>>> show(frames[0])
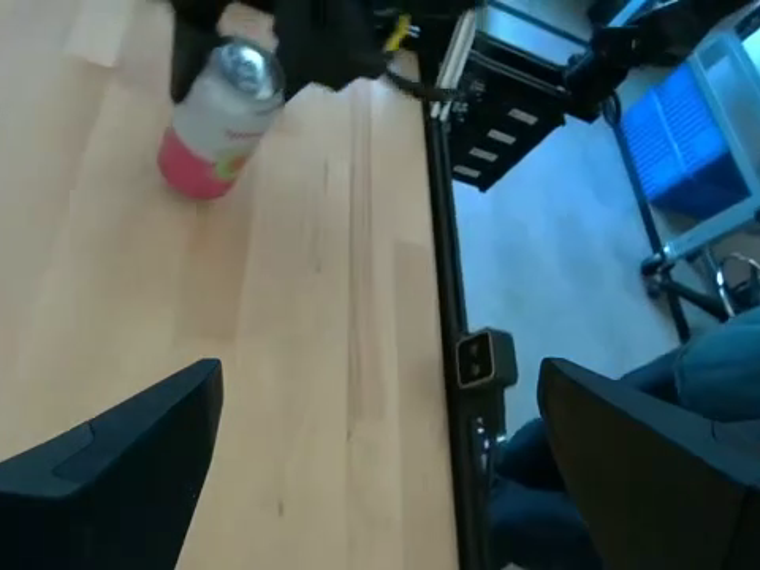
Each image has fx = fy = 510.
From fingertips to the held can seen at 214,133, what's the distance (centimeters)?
28.9
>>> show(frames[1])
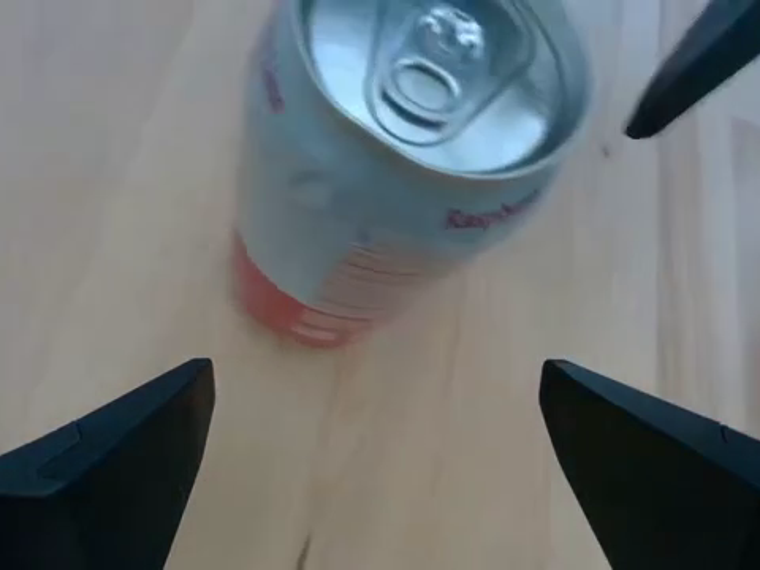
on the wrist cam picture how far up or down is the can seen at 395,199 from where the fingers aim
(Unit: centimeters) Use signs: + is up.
+3.9
